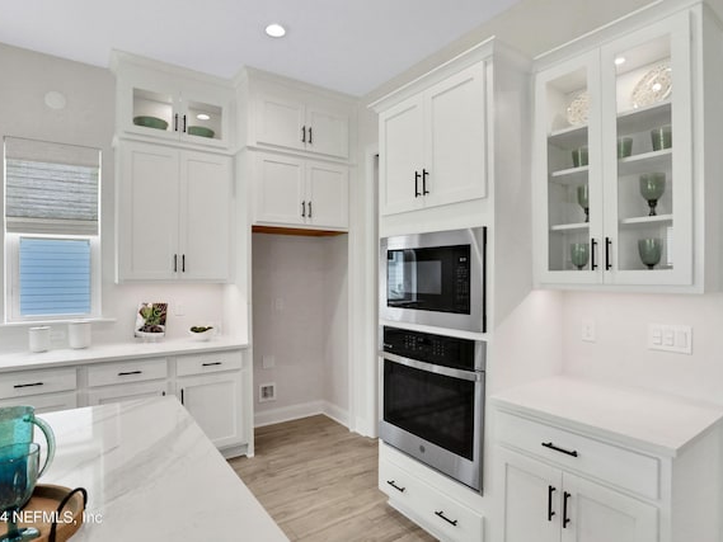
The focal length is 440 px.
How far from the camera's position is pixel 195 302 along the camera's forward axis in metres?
3.70

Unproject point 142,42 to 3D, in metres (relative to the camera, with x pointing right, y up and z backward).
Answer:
(-1.46, 1.53, -2.95)

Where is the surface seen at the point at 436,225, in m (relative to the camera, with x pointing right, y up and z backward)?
(0.39, 0.24, -2.28)

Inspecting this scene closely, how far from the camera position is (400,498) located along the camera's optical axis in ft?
8.13

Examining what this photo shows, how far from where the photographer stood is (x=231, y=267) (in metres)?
3.55

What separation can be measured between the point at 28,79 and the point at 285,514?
3391 mm

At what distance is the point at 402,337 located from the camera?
2458 millimetres

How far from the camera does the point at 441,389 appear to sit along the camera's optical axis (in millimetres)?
2201

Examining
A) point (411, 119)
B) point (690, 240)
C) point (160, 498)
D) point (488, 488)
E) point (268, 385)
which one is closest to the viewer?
point (160, 498)

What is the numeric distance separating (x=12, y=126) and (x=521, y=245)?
11.2 ft

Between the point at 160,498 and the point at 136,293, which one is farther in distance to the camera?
the point at 136,293

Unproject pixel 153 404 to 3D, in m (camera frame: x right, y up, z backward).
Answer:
(-0.82, -0.53, -1.74)

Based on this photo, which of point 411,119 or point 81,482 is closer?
point 81,482

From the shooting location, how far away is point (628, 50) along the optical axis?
1.80 m

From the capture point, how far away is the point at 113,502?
101cm

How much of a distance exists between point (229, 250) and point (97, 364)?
1.22 metres

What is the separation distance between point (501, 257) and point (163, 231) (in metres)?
2.47

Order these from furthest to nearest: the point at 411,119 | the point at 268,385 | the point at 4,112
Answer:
the point at 268,385, the point at 4,112, the point at 411,119

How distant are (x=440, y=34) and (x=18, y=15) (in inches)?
103

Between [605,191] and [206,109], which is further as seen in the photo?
[206,109]

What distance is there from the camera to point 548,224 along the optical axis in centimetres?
207

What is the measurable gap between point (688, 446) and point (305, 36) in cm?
296

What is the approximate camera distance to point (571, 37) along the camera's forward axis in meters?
2.27
